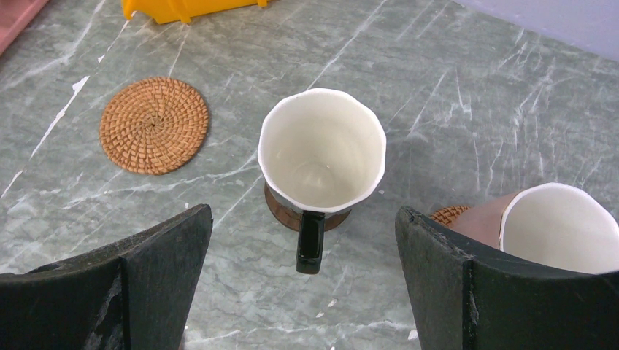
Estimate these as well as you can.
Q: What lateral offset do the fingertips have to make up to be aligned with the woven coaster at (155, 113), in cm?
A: Roughly 15.8 centimeters to the left for the woven coaster at (155, 113).
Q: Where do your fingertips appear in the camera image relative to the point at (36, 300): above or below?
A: In the camera image, the fingertips are above the point at (36, 300).
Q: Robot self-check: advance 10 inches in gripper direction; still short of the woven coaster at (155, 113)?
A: nope
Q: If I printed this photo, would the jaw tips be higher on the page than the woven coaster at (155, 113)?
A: Nope.
